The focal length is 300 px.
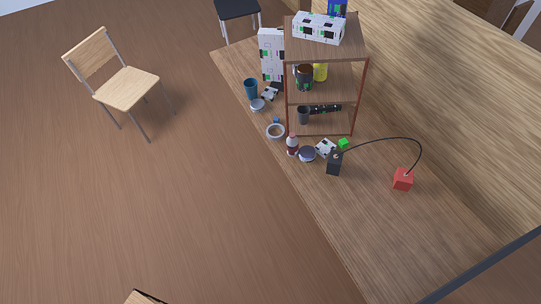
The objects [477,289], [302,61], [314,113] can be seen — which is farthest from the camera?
[477,289]

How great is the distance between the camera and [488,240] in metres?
1.195

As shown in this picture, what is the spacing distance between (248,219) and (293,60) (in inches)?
56.90

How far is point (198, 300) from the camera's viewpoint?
6.572ft

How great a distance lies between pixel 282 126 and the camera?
5.166 feet

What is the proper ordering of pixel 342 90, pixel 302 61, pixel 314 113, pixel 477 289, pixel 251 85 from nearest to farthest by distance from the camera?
pixel 302 61 → pixel 342 90 → pixel 314 113 → pixel 251 85 → pixel 477 289

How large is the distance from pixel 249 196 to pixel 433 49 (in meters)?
1.600

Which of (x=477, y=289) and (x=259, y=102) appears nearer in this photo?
(x=259, y=102)

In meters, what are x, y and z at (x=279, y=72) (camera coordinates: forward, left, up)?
(1.740, -0.050, 0.457)

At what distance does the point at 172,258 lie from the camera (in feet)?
7.140

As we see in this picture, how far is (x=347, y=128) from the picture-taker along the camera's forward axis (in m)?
1.545

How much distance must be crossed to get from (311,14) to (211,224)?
1664 mm

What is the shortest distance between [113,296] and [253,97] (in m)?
1.646

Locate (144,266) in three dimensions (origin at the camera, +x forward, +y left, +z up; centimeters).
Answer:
(216.0, 89.7, -81.1)

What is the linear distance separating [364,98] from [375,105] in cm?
11.4

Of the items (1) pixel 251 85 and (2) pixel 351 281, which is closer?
(1) pixel 251 85

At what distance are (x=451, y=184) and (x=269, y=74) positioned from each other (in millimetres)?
1158

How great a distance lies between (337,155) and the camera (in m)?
1.335

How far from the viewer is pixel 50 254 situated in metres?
2.265

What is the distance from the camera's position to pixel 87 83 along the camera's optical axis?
2.468 metres

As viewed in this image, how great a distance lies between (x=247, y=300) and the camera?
78.05 inches

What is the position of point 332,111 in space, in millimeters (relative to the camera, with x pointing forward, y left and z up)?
(1617, -332, 213)

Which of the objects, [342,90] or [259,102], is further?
[259,102]
